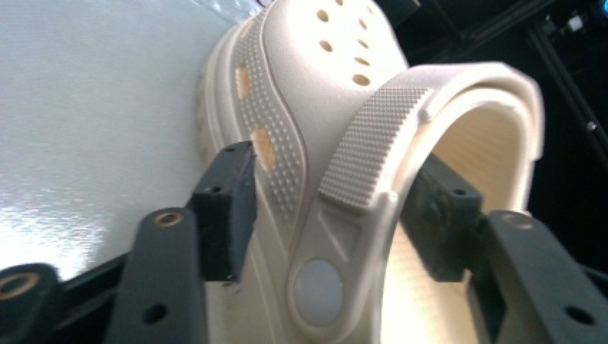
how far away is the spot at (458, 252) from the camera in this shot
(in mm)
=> 82 millimeters
